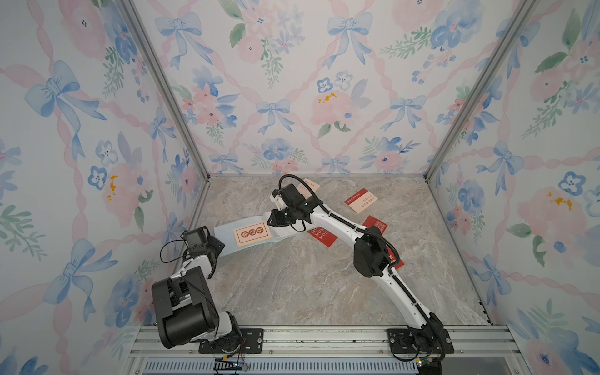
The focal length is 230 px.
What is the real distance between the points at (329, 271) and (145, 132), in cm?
83.2
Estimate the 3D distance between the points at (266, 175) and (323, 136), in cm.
37.7
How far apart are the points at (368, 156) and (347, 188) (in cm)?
19.4
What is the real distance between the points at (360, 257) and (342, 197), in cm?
53.9
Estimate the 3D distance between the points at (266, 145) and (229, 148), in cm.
18.5
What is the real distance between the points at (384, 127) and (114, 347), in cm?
124.2
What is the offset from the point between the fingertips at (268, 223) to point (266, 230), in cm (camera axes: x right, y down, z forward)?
-1.5, 3.2, 2.9
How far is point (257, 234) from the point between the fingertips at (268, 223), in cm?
6.9
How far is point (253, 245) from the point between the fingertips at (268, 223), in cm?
10.8
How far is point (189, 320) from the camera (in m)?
0.49
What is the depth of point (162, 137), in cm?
91.3
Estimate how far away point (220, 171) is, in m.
1.26
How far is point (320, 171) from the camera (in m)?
1.25
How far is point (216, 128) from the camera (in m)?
1.05
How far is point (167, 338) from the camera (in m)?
0.42
